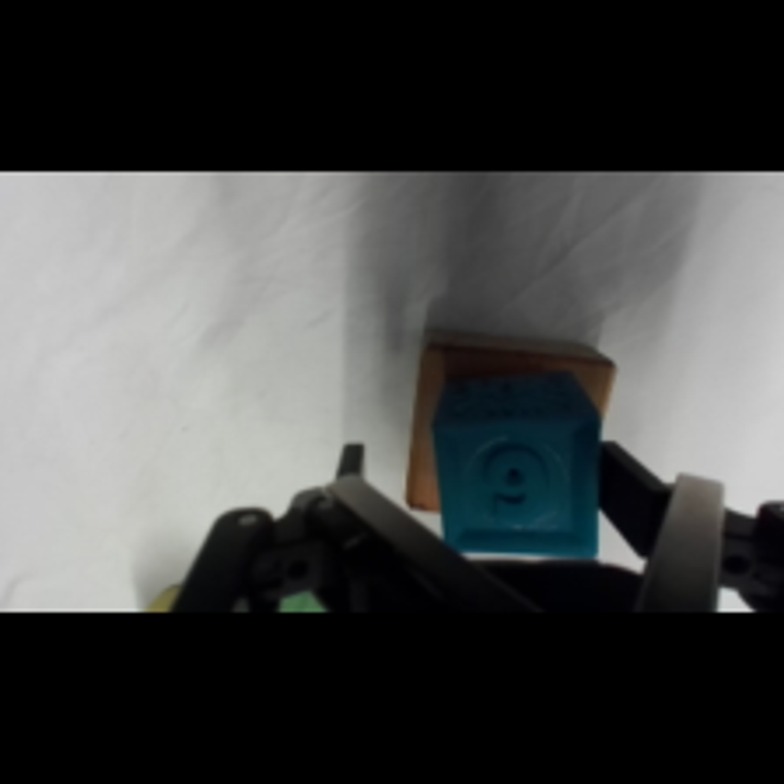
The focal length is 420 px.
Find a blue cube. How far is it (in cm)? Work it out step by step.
Location: (519, 460)
Opposite edges: (439, 467), (596, 467)
Size in pixels = 596 − 439 = 157 px
Real size ≈ 5.1 cm
Depth = focal length × real size ÷ size in pixels = 420 × 5.1 ÷ 157 = 13.6 cm
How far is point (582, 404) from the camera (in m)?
0.15
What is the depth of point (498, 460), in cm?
13.9
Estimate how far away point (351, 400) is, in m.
0.24
